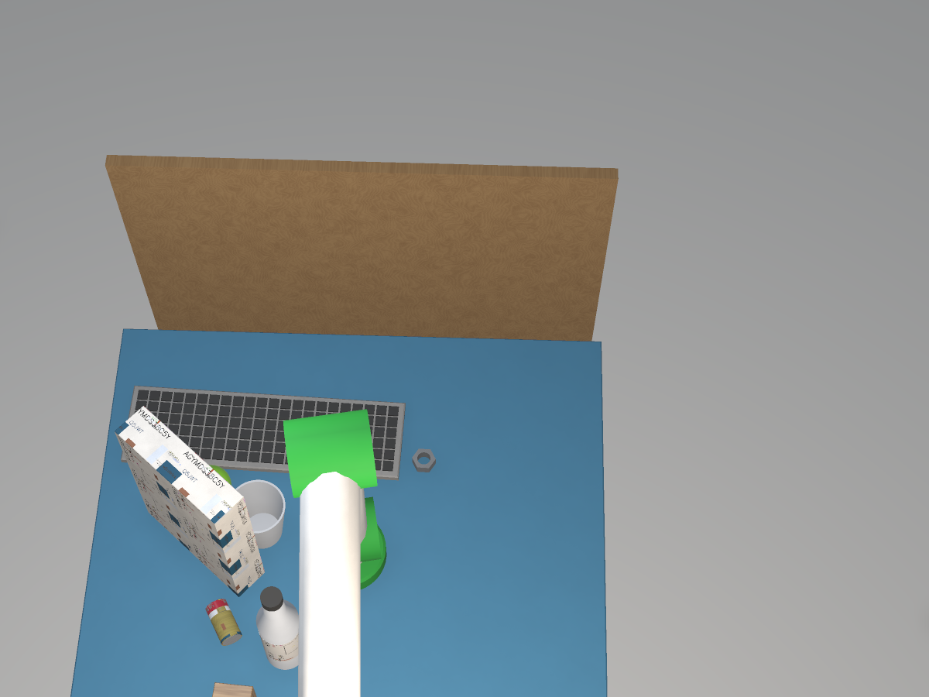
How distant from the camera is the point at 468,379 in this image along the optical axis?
8.558 feet

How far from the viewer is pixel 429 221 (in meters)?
2.65

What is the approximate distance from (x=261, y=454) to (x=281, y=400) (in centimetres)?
9.6

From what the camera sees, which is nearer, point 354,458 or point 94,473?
point 354,458

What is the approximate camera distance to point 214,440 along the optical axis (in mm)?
2538

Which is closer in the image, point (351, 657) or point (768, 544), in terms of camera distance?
point (351, 657)

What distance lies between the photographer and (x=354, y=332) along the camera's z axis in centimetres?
299.0

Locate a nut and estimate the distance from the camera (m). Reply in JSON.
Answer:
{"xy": [423, 454], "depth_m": 2.534}

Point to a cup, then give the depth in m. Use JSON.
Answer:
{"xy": [264, 510], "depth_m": 2.486}

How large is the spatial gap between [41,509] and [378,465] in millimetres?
1053

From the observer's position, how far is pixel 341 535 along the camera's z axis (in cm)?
186.1

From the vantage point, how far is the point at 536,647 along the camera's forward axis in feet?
7.87

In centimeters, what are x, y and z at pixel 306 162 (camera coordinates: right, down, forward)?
(-24.7, -29.2, 253.9)

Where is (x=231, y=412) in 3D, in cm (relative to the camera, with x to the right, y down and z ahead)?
(-36.7, 10.1, 255.8)

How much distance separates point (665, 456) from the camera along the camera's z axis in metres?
3.34

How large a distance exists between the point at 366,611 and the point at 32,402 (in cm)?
125.5

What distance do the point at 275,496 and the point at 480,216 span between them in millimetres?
572

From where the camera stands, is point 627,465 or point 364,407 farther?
point 627,465

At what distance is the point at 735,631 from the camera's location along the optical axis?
3163mm
